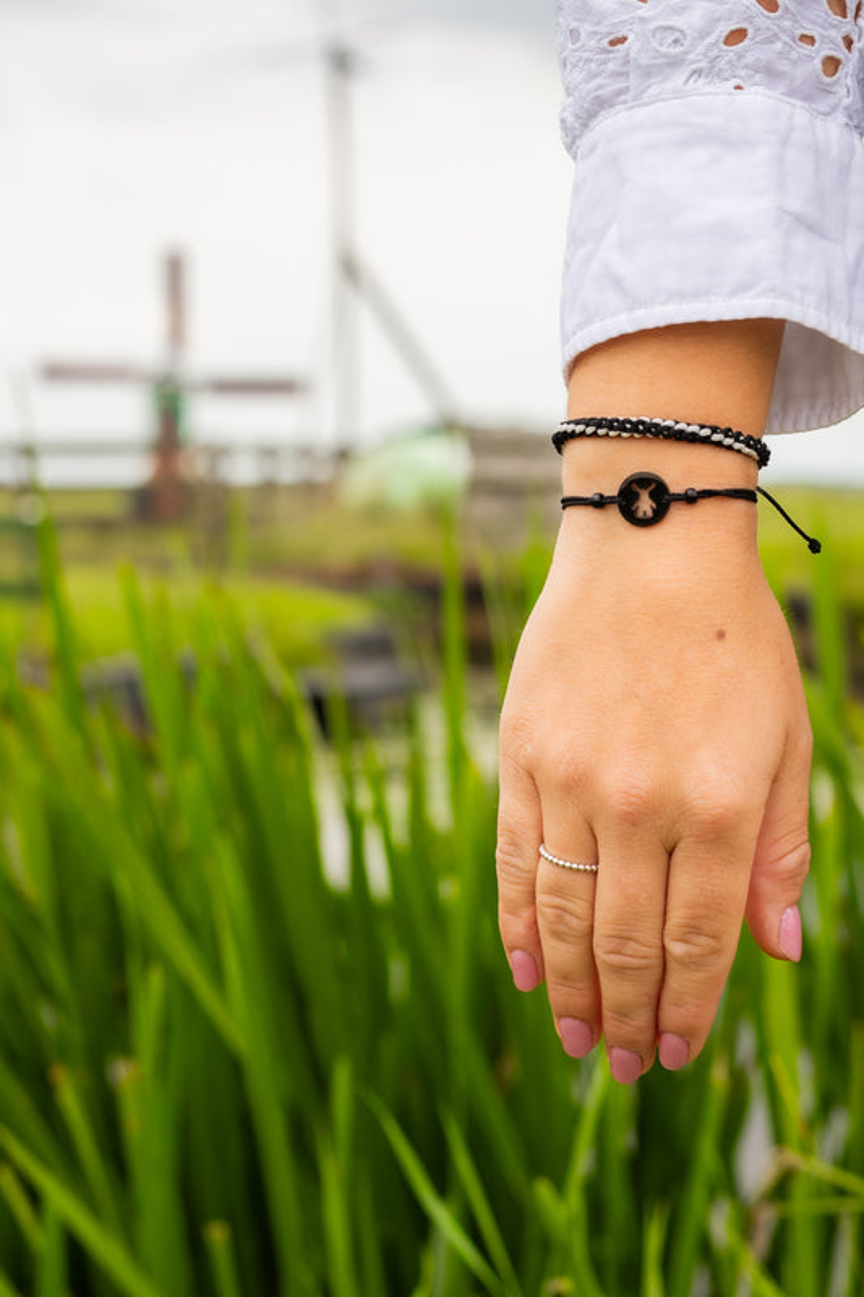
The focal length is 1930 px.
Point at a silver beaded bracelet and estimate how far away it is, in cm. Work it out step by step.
Location: (663, 433)
Edges: (560, 425), (764, 443)
Size in pixels = √((764 − 560)² + (443 − 425)²) = 205 px
Physical size ≈ 5.8 cm
Depth = focal length × physical size / size in pixels = 1930 × 5.8 / 205 = 54.6 cm
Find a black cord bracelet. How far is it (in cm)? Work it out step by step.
Location: (658, 500)
Edges: (564, 496), (821, 545)
Size in pixels = √((821 − 564)² + (545 − 496)²) = 262 px
Physical size ≈ 7.4 cm
Depth = focal length × physical size / size in pixels = 1930 × 7.4 / 262 = 54.5 cm
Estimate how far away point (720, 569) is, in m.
0.543
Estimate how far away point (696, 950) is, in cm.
55.7
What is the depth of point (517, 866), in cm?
58.3
